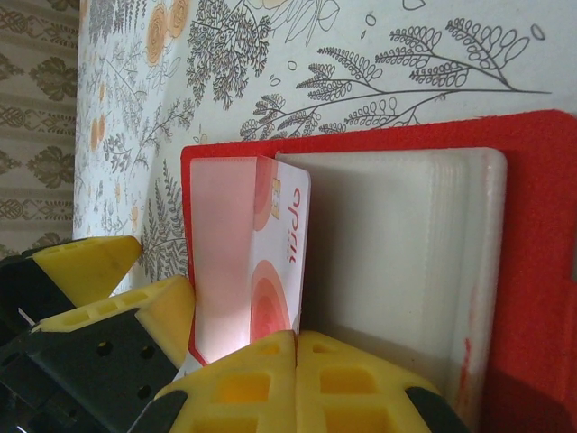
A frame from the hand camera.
Q1. Is the distance from the camera to the red card holder at (532, 226) smaller than the distance from the camera to the whitish card at (270, 261)?
A1. Yes

Q2. the depth at point (317, 257)? Give it in inches. No need to be exact.
A2. Its depth is about 4 inches.

Q3. Roughly how far is the whitish card at (270, 261) from the red card holder at (532, 226) in the actual scene? Give it in inches. No need to be exact.
A3. It's about 3 inches.

